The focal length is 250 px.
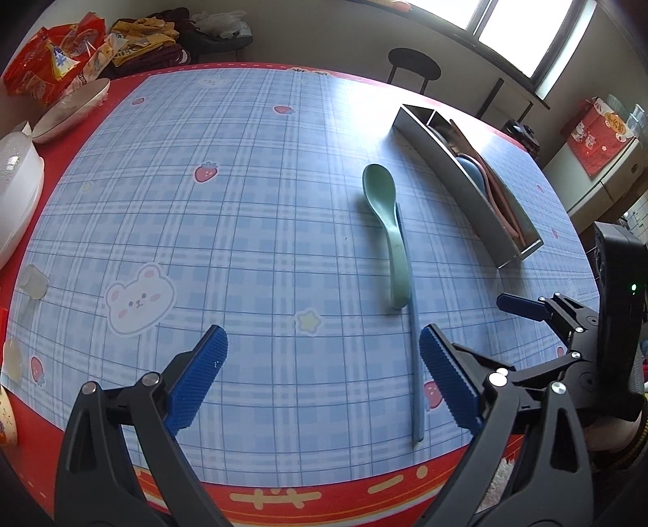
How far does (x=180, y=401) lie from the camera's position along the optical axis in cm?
6.2

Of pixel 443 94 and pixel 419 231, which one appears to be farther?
pixel 443 94

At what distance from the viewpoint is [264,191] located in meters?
0.226

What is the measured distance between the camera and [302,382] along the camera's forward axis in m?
0.155

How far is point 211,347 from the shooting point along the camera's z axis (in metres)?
0.093

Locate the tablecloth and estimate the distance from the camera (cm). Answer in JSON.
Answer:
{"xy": [243, 226], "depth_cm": 20.2}

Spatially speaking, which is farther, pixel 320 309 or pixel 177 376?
pixel 320 309

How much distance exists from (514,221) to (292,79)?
0.436m

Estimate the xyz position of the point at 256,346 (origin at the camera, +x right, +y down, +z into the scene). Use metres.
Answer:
(-0.046, 0.059, 0.161)

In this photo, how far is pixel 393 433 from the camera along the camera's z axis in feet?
0.485

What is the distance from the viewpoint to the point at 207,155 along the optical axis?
0.234 m

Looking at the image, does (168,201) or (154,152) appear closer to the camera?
(168,201)

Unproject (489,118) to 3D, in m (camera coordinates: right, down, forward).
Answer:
(1.061, -0.912, 1.154)

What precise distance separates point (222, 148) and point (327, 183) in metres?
0.125

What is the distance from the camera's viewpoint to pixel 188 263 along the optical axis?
0.176 m

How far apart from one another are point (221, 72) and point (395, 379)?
1.781 ft

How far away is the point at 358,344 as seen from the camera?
17.7cm

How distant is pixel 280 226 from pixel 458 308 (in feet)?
0.594
